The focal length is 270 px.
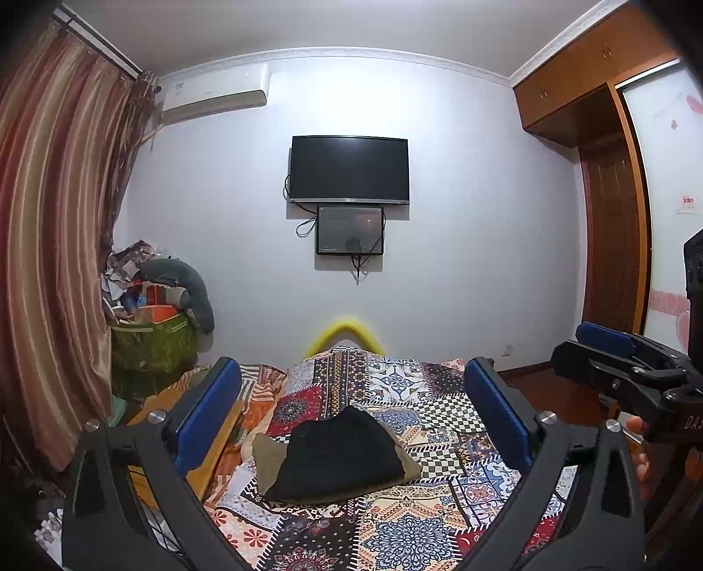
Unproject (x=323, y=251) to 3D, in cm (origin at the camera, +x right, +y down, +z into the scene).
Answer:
(-17.6, -18.9, 159.7)

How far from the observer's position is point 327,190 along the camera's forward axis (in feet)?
5.115

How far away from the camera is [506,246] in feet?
5.743

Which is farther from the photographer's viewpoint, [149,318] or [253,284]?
[253,284]

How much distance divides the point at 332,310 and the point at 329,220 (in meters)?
0.564

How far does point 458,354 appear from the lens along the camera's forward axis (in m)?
1.821

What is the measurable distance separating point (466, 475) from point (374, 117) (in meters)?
1.924

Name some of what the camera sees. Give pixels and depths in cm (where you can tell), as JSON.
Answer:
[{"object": "black pants", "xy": [338, 457], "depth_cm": 45.5}, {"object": "wall sticker", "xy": [686, 202]}, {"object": "bed", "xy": [439, 518]}, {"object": "olive garment", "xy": [266, 460], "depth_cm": 45.4}]

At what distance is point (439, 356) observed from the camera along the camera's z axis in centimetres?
181.0

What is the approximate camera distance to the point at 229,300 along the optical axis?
1.653 metres

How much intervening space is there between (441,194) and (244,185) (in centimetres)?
130.1

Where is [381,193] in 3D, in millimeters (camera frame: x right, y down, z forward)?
(170, -549, 1582)

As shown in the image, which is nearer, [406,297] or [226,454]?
[226,454]

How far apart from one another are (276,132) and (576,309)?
9.476 ft

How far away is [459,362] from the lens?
3.684 feet

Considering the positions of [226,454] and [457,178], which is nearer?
[226,454]

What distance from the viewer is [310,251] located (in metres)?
1.663

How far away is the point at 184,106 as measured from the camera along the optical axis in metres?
1.359
